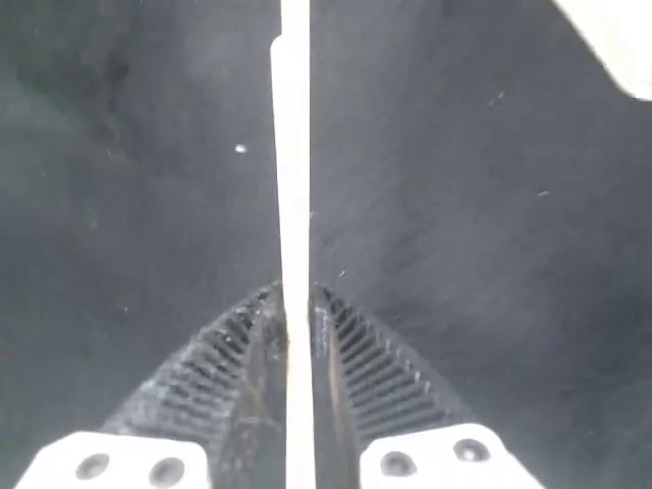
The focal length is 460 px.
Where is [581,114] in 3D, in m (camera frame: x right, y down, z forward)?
(0.100, -0.047, 0.178)

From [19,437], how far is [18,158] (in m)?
0.104

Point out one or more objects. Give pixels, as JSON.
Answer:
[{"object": "chopstick", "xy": [293, 153]}]

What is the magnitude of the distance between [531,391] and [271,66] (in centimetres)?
15.8

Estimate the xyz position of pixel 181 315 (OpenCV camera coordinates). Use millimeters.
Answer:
(-52, 29, 173)

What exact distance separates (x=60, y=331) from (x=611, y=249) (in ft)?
0.693

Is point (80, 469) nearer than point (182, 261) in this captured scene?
Yes

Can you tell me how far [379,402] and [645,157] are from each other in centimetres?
15.8

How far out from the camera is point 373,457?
0.075 metres

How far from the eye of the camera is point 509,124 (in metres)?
0.177

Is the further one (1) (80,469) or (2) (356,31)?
(2) (356,31)

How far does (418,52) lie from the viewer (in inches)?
6.87

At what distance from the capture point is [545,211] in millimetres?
178

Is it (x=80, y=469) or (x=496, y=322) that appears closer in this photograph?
(x=80, y=469)

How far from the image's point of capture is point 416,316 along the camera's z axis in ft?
0.580

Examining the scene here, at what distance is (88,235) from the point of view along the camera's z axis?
0.172 metres

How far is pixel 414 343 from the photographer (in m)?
0.177

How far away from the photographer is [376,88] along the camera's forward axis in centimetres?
17.4
